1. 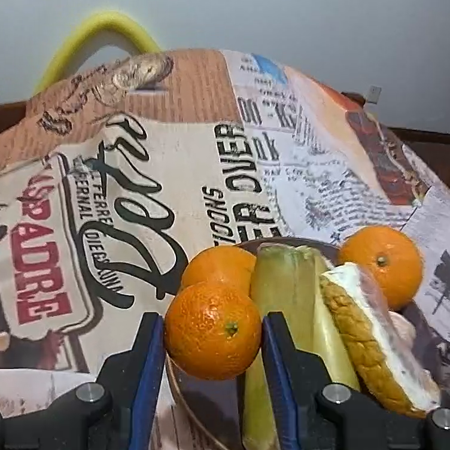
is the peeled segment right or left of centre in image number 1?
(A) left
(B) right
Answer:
(B)
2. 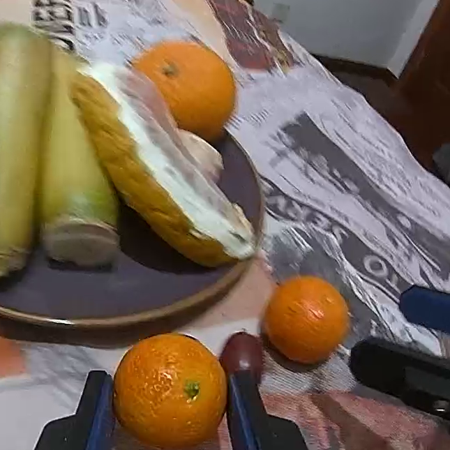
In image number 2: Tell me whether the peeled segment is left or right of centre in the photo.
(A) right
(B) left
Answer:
(B)
